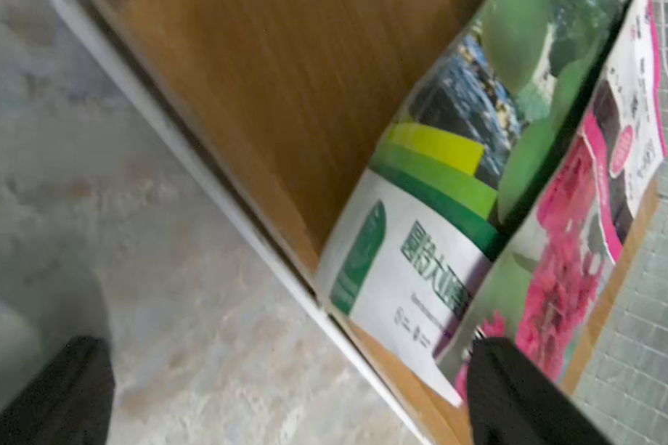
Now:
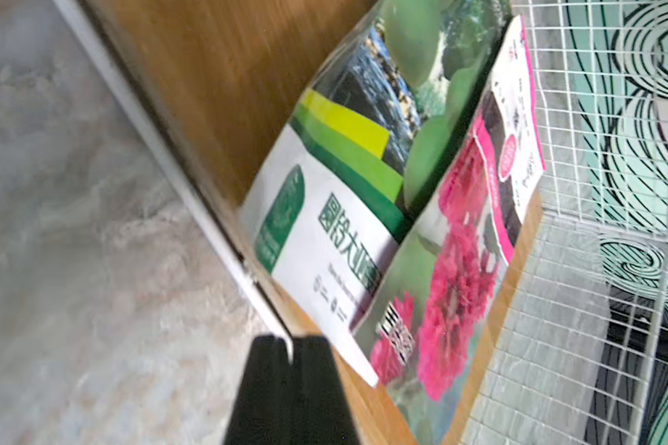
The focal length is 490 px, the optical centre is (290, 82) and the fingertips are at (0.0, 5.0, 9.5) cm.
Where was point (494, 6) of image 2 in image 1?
out of view
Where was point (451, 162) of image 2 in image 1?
[554, 170]
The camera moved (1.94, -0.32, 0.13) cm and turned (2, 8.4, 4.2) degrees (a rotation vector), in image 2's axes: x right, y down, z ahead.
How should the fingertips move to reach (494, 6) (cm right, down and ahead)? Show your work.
In image 1: out of view, so can't triangulate
Estimated depth ≈ 22.6 cm
Right of the camera ≈ 9.4 cm
Down from the camera ≈ -3.3 cm
Offset = (right, down, depth) − fingertips = (9.4, -3.3, 22.6) − (0.0, 5.0, 9.5) = (9.4, -8.3, 13.1) cm
Between the fingers? no
